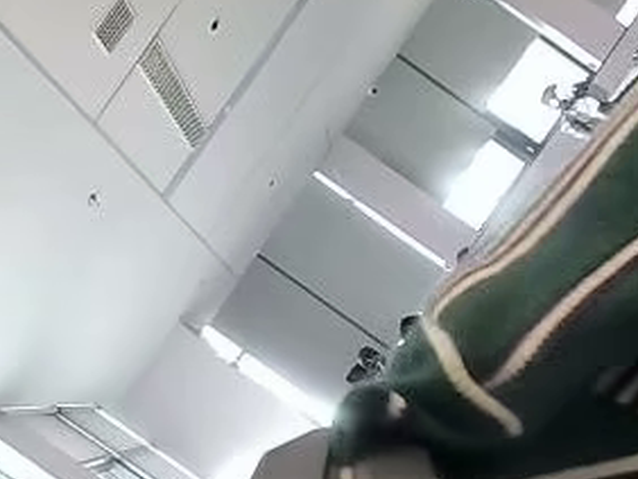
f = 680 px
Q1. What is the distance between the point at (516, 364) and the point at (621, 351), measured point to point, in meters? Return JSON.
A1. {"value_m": 0.015}

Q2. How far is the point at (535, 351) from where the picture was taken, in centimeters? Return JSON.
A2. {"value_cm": 8.5}

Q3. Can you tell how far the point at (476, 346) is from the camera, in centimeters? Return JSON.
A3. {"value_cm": 8.6}

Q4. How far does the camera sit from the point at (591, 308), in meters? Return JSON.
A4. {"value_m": 0.085}

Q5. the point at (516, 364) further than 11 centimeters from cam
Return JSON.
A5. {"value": false}

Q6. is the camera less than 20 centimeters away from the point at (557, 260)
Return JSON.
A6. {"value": true}

